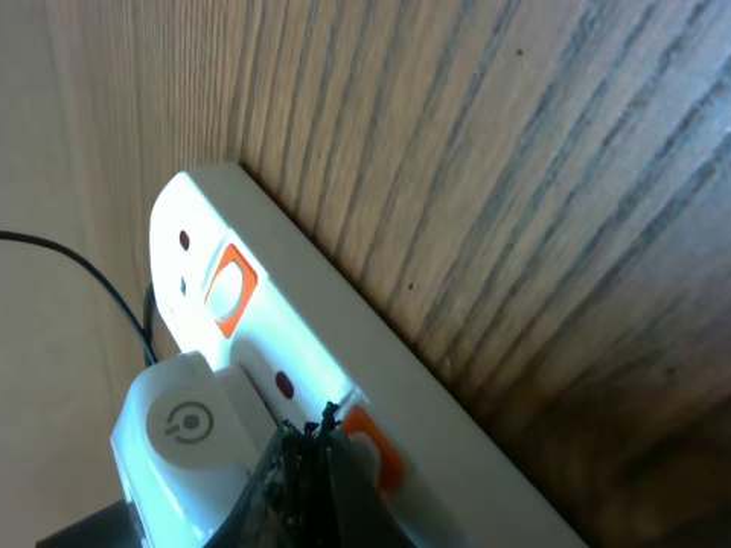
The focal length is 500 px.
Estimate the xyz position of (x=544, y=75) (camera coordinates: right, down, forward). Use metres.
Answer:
(0.025, -0.028, 0.072)

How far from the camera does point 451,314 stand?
0.099m

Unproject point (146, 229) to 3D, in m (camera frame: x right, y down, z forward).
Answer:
(-0.115, -0.024, 0.249)

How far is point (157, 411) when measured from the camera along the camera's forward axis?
0.099 metres

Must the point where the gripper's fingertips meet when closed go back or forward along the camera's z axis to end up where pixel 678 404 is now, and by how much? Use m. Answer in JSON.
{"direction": "back", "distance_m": 0.023}

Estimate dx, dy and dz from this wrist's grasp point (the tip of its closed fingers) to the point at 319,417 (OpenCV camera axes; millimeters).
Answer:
(-1, -4, 10)

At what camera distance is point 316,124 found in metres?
0.116

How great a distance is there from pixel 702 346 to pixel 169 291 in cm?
14.2

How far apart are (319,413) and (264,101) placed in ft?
0.268

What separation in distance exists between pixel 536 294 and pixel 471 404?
0.100 ft

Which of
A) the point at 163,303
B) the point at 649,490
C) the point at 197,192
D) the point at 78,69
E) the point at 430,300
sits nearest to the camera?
the point at 649,490

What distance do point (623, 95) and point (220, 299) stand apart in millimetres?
98

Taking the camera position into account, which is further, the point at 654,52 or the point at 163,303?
the point at 163,303

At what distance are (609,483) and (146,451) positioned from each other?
8.3 cm

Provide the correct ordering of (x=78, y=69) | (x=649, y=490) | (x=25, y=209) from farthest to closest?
(x=25, y=209) > (x=78, y=69) > (x=649, y=490)

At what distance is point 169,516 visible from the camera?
91 millimetres

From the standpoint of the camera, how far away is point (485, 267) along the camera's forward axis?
9.0 cm

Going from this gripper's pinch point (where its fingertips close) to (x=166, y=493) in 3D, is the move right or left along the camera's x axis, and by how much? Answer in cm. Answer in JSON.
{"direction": "left", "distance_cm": 2.9}

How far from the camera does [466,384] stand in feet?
0.332

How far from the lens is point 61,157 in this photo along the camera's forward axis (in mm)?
375

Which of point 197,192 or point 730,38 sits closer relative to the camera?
point 730,38

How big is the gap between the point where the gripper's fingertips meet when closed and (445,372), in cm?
3.1

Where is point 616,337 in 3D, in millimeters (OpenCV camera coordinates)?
(36, 9, 75)

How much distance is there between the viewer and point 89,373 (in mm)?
568

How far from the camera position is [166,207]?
14.2 cm

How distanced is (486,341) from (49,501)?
34.14 inches
